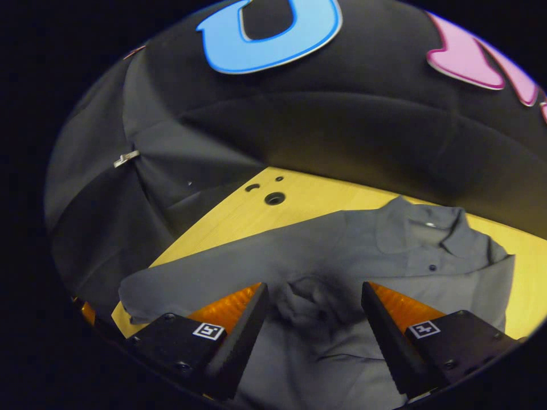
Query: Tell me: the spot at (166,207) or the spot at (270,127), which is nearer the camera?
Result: the spot at (270,127)
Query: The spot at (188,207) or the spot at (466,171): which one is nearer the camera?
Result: the spot at (466,171)
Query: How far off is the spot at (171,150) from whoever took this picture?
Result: 22.3 inches
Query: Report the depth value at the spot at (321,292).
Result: 9.0 inches
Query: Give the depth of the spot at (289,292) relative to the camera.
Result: 9.6 inches
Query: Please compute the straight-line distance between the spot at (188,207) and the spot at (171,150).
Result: 11.3 inches
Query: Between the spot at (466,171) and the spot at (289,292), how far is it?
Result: 15.7 inches
